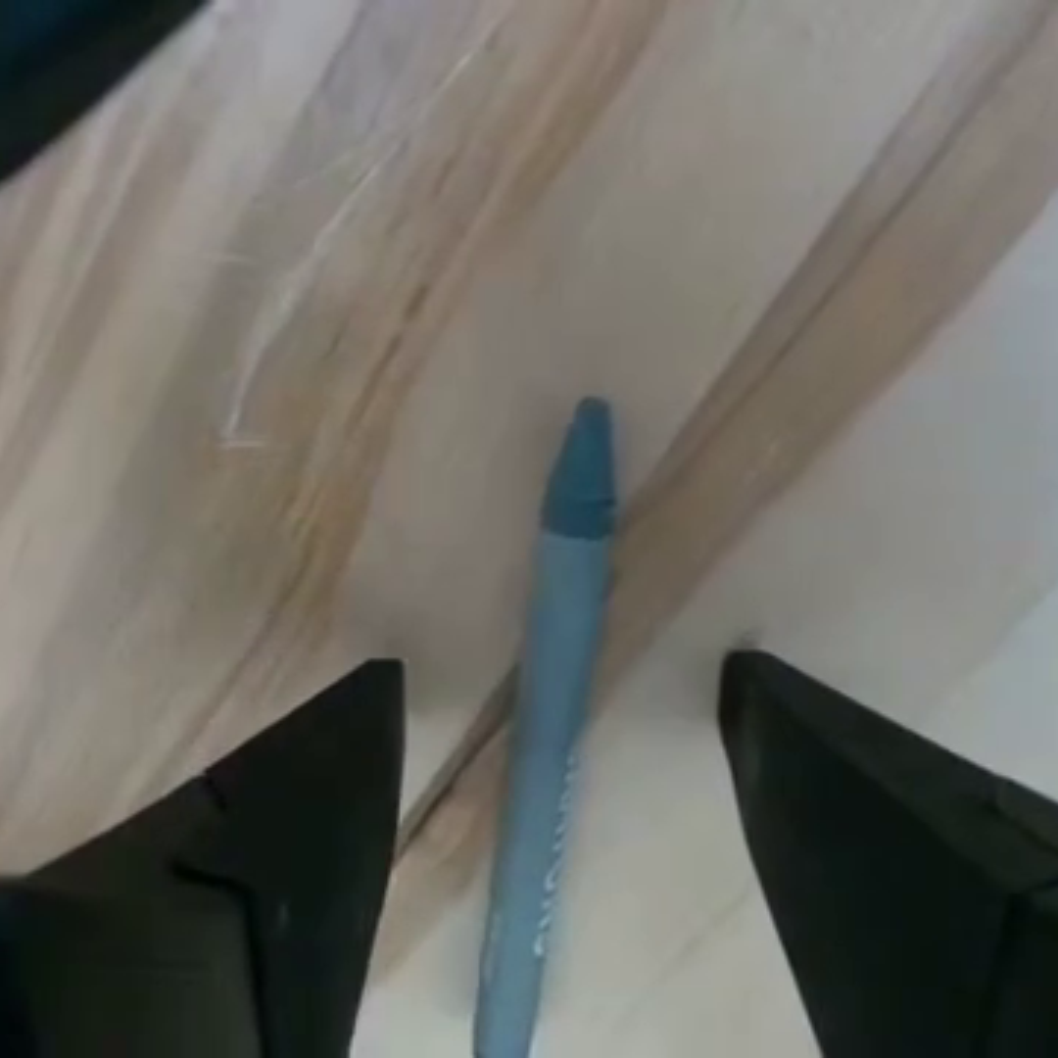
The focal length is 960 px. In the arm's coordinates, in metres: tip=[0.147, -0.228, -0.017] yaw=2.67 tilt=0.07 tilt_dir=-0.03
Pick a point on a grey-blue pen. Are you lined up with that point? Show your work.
Grey-blue pen: pixel (580, 489)
Going straight down, the gripper lands at: (572, 704)
Offset right in the picture ≈ 0.000 m
Offset up in the picture ≈ 0.029 m
Picture right, in the arm's axes = (cos(yaw), sin(yaw)) = (cos(2.67), sin(2.67)) = (-0.891, 0.454)
Picture up, in the arm's axes = (-sin(yaw), cos(yaw)) = (-0.454, -0.891)
Move = offset right * picture right + offset up * picture up = 0.000 * (-0.891, 0.454) + 0.029 * (-0.454, -0.891) = (-0.013, -0.026) m
Target = tip + move = (0.147, -0.228) + (-0.013, -0.026) = (0.134, -0.254) m
Distance to move = sqrt((-0.013)^2 + (-0.026)^2) = 0.029 m
Lined up (within 0.02 m)? 0.029 >= 0.02, so no
